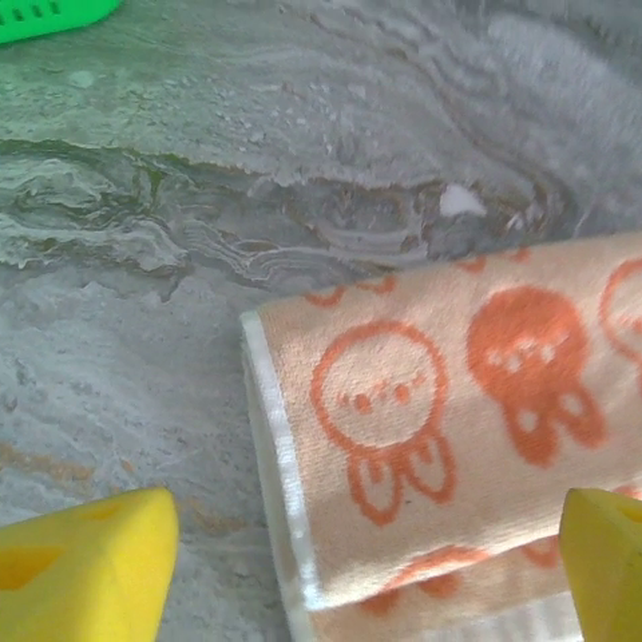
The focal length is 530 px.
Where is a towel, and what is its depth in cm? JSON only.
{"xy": [432, 404], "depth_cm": 18.5}
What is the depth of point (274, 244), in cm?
21.8
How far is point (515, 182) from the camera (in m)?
0.249
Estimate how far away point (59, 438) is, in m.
0.180
